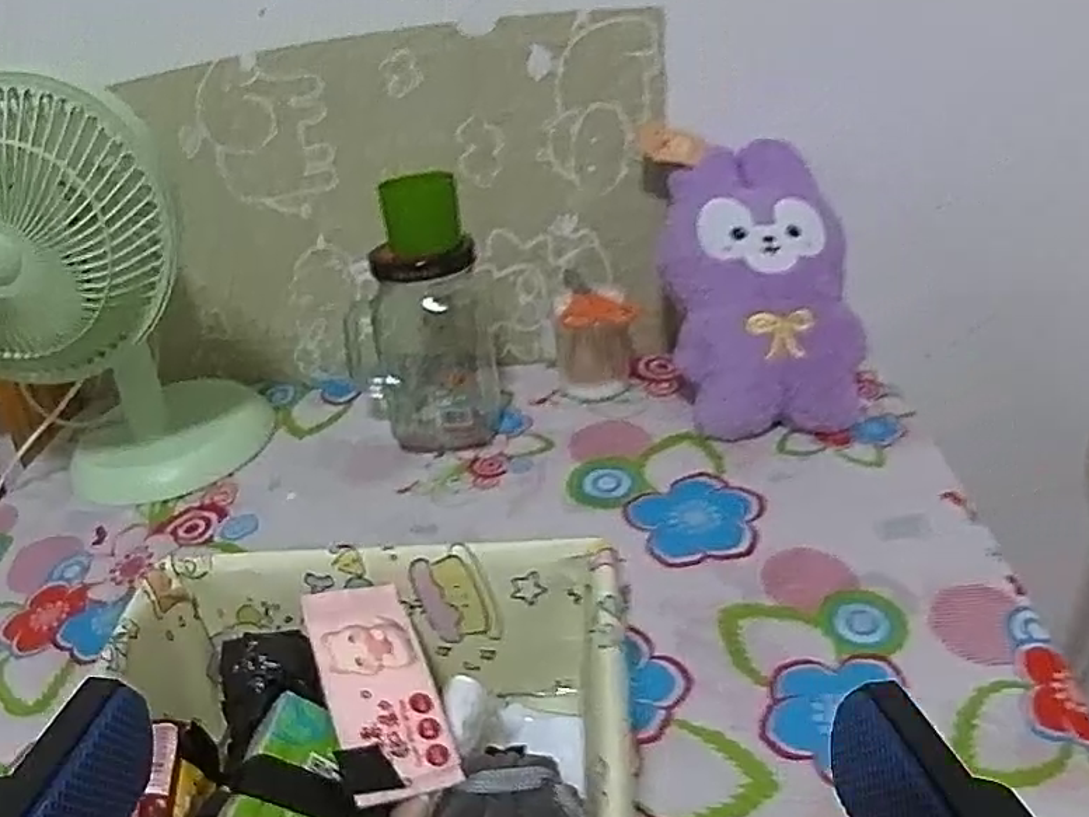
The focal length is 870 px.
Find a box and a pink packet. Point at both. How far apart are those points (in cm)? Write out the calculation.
Box: pixel (523, 615), depth: about 34.8 cm
Pink packet: pixel (383, 698), depth: about 30.2 cm
Offset in the image plane: about 5.7 cm
Depth offset = 34.8 - 30.2 = 4.6 cm
Distance = sqrt(offset in the image plane^2 + depth offset^2) = sqrt(5.7^2 + 4.6^2) = 7.3 cm
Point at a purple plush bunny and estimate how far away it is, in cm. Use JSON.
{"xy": [772, 344], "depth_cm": 54.7}
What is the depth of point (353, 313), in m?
0.714
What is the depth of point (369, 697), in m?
0.301
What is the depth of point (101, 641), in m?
0.464
